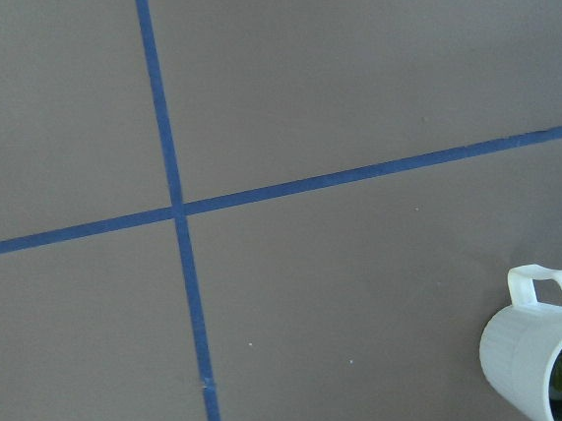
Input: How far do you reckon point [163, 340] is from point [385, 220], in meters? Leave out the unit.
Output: 0.197
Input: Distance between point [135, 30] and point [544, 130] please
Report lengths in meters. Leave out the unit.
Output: 0.344
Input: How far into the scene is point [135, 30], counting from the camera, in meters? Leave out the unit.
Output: 0.376
